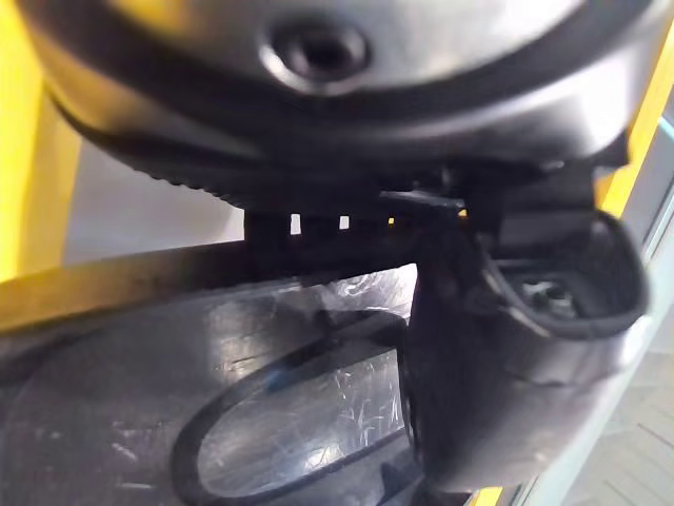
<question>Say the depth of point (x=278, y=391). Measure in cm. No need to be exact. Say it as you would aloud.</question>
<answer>ten centimetres</answer>
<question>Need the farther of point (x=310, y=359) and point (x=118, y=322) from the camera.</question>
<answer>point (x=310, y=359)</answer>
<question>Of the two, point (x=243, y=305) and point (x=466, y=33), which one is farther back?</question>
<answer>point (x=243, y=305)</answer>
